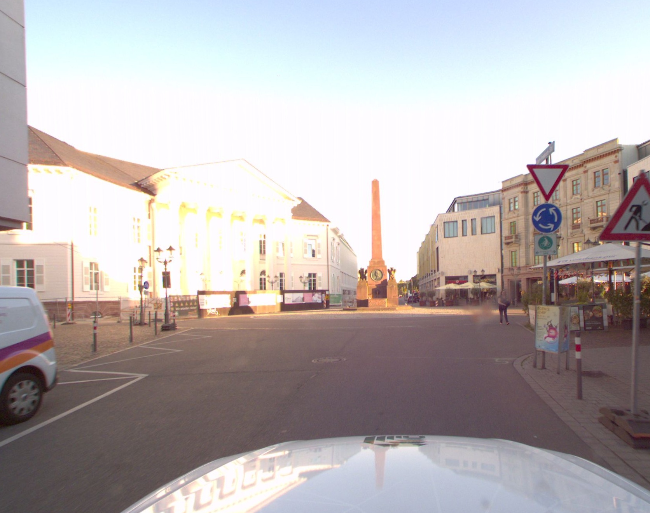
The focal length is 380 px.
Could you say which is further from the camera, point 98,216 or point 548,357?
point 98,216

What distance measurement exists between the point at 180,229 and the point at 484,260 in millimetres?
40474

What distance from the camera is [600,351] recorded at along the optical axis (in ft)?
26.3

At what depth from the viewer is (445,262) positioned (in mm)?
56940

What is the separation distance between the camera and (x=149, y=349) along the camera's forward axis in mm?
12657

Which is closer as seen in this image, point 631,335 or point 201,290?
point 631,335

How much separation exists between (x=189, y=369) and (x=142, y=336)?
1024 cm

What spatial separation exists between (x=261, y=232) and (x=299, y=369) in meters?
48.6

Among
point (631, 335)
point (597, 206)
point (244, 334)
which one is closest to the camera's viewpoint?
point (631, 335)

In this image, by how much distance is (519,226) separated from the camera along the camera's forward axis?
47887 millimetres

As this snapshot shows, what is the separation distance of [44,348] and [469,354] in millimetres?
7873

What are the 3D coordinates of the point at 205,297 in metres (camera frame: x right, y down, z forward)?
(-10.78, 3.93, 37.42)

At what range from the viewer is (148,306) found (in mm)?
32647

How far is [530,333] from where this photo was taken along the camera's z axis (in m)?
12.5

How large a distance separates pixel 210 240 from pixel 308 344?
133 ft

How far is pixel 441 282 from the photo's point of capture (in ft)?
186

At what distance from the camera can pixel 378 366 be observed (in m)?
7.53

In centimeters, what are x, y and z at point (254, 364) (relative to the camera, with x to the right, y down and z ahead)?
(-151, 238, 858)

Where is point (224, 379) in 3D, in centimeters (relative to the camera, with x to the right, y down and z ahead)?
(-180, 226, 718)

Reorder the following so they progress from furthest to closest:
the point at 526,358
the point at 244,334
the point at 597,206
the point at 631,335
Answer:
the point at 597,206 > the point at 244,334 > the point at 631,335 > the point at 526,358

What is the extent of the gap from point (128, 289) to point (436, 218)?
43784mm

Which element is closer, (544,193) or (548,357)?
(544,193)

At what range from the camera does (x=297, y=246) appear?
59173 millimetres
